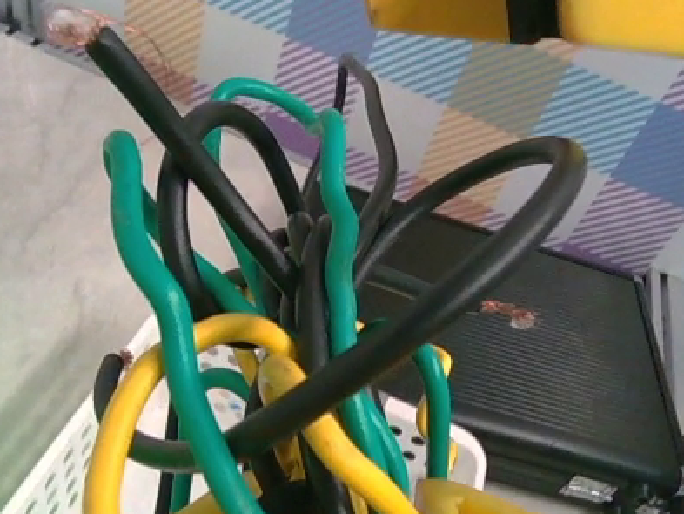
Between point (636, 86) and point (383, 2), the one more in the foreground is point (383, 2).
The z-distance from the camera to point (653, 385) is 49.0 cm.
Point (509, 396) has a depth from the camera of 44.7 cm.
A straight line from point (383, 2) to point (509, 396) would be 32.4 cm long.
